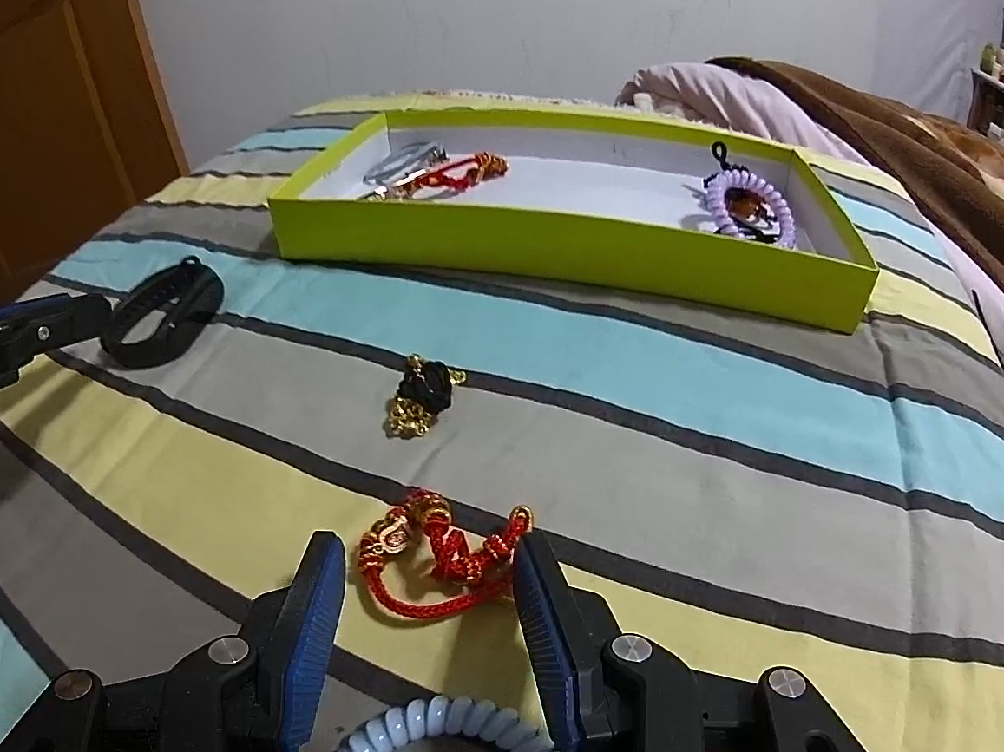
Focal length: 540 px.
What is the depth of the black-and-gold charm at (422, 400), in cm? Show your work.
True size: about 2.7 cm
Edges: (407, 438), (439, 361)
Size in the image = sqrt((439 - 407)^2 + (438 - 361)^2) = 83 px
Distance = focal length * true size / size in the image = 540 * 2.7 / 83 = 17.6 cm
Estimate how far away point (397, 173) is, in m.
0.313
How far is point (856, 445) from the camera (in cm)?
14.1
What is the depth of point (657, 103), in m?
0.584
